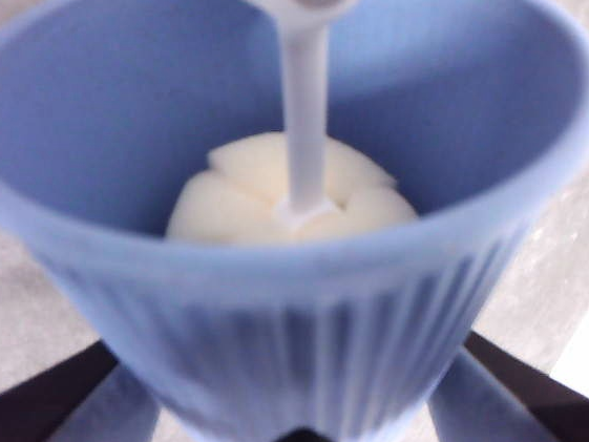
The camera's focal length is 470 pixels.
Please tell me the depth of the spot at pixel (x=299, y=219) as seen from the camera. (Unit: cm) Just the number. 9.4
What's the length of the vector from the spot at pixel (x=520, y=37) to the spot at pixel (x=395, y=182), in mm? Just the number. 40
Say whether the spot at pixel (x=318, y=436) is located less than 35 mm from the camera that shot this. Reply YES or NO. NO
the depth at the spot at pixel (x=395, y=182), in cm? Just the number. 11.2
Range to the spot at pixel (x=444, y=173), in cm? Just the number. 10.3
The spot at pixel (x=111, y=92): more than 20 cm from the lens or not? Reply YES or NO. NO
